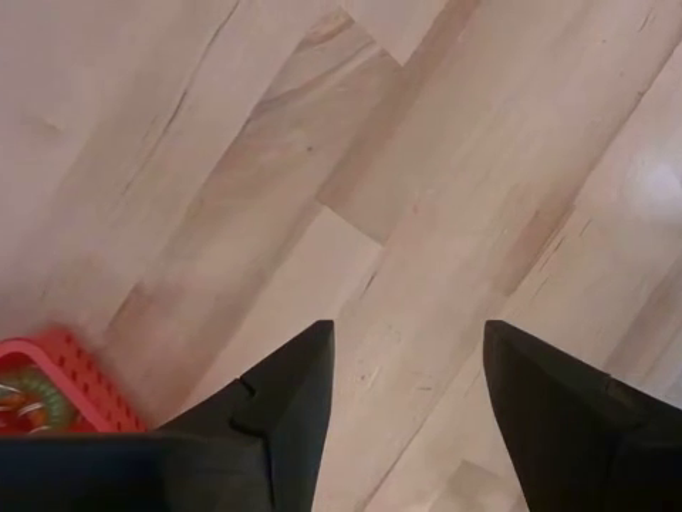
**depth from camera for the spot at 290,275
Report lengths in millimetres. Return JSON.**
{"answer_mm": 237}

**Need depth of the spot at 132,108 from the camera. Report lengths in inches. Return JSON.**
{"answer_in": 7.9}

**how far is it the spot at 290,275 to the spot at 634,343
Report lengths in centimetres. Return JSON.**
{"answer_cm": 26.9}

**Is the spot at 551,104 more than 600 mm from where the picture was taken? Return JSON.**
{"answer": false}

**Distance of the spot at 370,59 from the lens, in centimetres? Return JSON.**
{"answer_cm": 22.4}

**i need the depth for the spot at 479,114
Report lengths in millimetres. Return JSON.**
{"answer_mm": 248}

